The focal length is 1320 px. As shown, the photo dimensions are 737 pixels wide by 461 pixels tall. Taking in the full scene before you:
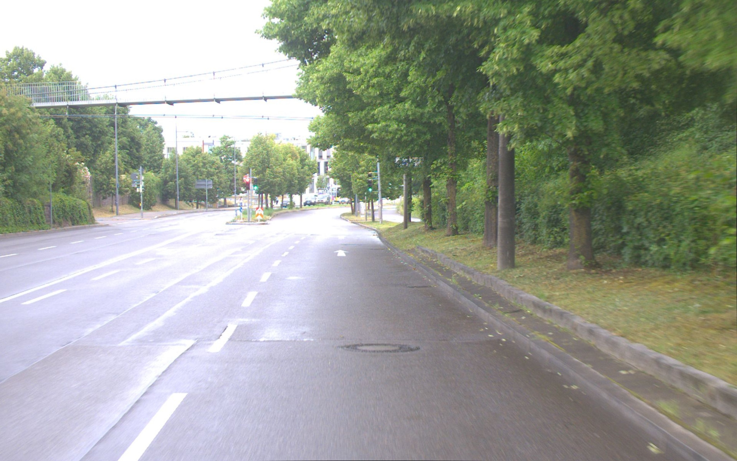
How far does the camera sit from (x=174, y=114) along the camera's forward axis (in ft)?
235

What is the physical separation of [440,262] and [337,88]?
1118 cm

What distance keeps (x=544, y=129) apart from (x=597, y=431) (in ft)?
29.2

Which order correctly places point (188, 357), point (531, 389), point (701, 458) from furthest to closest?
point (188, 357)
point (531, 389)
point (701, 458)

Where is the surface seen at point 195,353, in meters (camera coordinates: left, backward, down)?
(1.74, -13.39, 1.29)

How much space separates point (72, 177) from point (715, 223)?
65.0m

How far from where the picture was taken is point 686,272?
16540mm

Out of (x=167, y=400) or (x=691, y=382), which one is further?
(x=167, y=400)

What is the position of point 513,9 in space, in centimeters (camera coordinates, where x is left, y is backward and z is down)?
(-192, -1717, -280)

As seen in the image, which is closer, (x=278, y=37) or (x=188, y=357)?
(x=188, y=357)

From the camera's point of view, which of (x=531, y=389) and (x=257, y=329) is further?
(x=257, y=329)

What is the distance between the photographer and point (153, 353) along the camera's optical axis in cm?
1351

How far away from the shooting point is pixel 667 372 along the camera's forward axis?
33.2ft

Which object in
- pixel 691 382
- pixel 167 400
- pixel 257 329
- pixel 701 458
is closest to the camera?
pixel 701 458

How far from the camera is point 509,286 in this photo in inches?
764

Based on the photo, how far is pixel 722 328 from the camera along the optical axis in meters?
11.5

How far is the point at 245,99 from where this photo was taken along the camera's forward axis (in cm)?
7035

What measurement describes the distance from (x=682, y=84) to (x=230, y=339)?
1121 centimetres

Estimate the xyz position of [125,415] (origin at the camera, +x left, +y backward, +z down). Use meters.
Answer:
(1.76, -9.63, 1.38)

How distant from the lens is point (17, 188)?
2025 inches

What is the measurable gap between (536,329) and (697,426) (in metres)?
6.26

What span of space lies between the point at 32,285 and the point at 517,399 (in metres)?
14.6

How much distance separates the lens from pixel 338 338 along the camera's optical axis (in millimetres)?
14919
